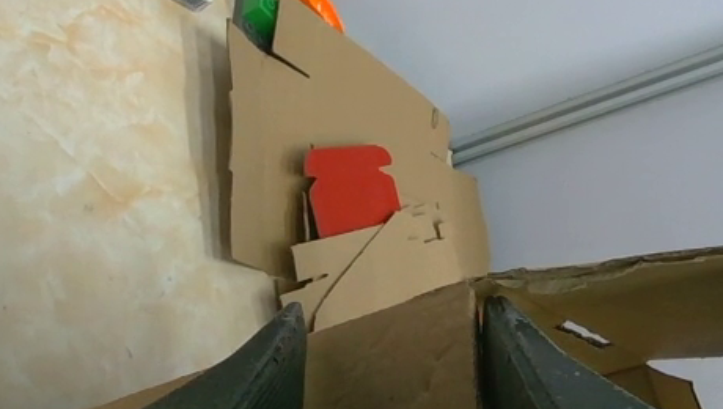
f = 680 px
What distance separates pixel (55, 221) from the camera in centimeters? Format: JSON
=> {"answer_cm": 36.5}
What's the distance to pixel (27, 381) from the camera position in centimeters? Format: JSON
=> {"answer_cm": 32.5}
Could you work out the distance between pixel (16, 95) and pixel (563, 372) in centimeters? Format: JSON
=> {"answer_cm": 35.2}
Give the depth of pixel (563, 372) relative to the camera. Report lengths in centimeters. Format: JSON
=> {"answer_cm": 9.9}
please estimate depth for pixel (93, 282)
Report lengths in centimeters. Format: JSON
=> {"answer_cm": 37.3}
